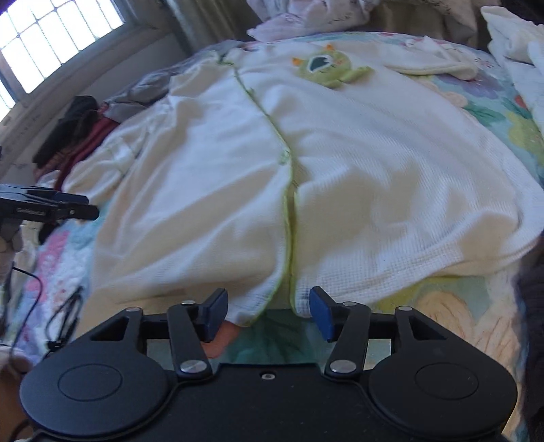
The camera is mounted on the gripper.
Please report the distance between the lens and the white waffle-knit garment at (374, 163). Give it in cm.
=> Roughly 21.1 centimeters.
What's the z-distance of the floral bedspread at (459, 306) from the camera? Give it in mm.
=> 132 millimeters from the camera.
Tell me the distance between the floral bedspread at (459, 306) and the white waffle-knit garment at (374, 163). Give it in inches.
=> About 5.6 inches, straight-line.
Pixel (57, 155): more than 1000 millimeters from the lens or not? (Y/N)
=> N.
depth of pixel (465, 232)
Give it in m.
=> Pixel (465, 232) sits about 0.149 meters away.
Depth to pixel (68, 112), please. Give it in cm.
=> 64.1 centimeters, roughly.
